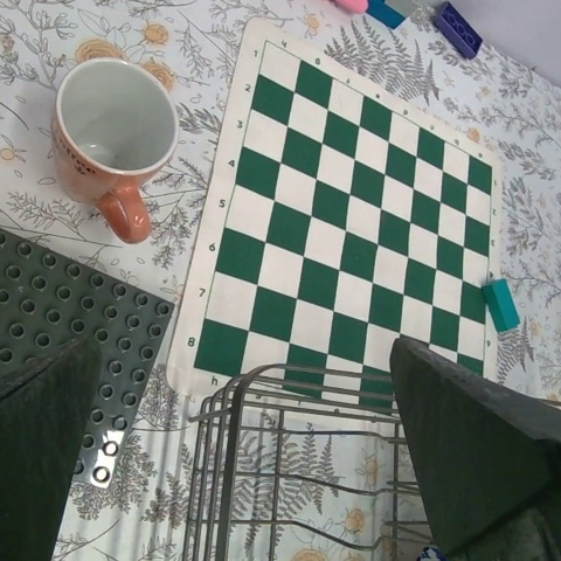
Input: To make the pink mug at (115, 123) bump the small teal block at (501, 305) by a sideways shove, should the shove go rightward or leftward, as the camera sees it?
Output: rightward
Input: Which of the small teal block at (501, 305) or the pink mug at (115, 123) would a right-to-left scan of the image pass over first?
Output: the small teal block
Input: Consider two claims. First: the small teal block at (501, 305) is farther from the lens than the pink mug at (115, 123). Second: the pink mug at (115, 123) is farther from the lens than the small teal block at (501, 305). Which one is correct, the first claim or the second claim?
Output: the first claim
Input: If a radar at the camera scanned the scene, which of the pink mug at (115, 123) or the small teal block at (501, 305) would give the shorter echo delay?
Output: the pink mug
